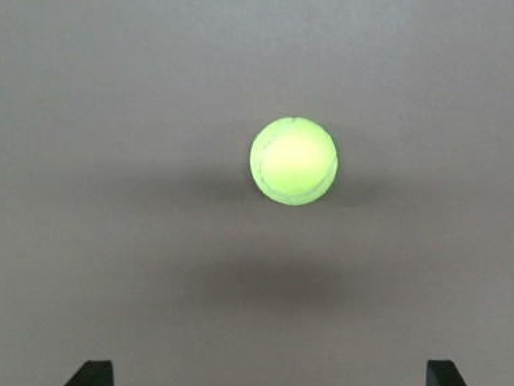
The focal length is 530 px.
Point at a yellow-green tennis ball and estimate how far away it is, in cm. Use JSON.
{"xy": [293, 156], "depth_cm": 38.1}
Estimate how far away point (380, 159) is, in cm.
43.3
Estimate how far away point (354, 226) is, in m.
0.44
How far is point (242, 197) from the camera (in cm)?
43.5
